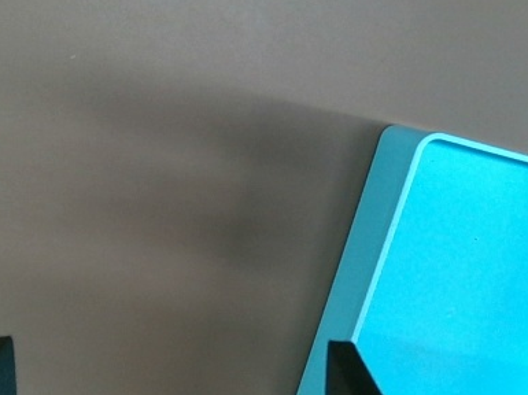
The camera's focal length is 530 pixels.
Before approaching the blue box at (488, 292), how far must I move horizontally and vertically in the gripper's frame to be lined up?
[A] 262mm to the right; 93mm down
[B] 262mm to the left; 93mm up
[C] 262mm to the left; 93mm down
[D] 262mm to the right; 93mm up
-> A
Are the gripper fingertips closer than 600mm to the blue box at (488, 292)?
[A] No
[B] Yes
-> B
